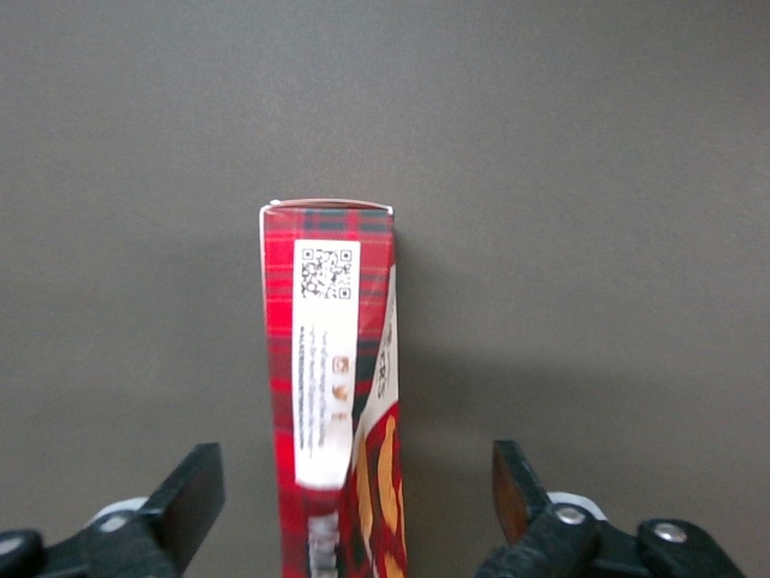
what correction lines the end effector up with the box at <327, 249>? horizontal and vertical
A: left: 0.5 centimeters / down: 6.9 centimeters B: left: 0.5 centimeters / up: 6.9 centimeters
B
